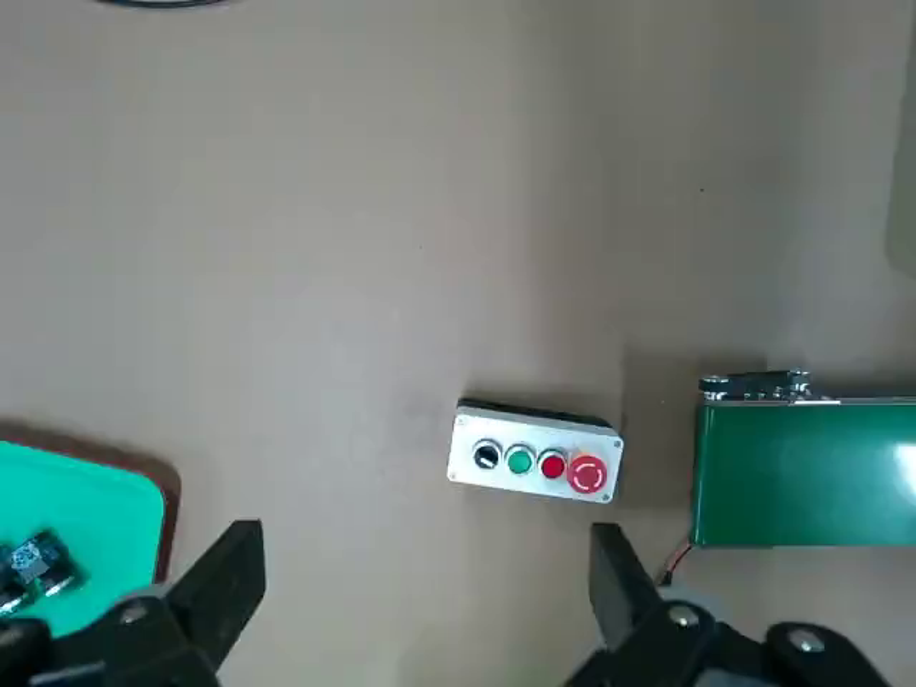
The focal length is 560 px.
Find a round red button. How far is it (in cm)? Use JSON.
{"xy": [587, 475], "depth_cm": 53.8}
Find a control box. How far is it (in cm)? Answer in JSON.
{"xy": [507, 447], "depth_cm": 55.5}
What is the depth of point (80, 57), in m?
0.561
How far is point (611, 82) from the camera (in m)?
0.558
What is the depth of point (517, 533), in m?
0.644
